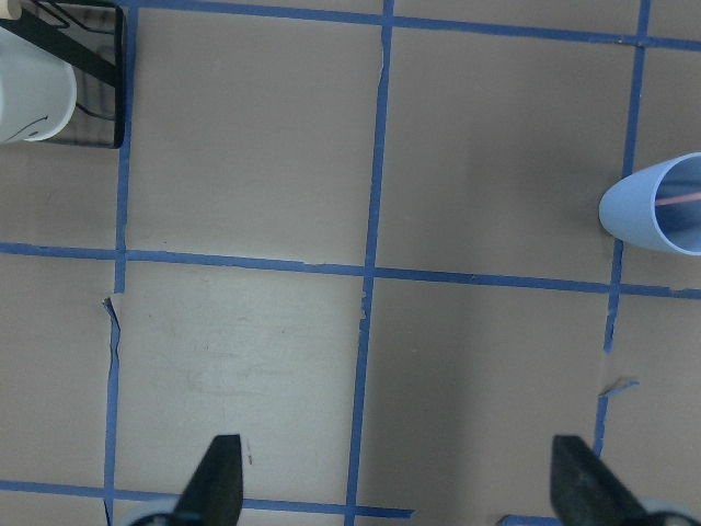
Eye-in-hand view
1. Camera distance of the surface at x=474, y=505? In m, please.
0.509 meters
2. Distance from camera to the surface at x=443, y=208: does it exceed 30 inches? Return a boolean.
false
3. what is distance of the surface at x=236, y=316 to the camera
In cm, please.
49.7 centimeters
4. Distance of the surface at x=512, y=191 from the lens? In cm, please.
49.1 centimeters
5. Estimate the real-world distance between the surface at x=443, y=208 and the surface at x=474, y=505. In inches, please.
11.8 inches
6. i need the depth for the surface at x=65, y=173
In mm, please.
487 millimeters
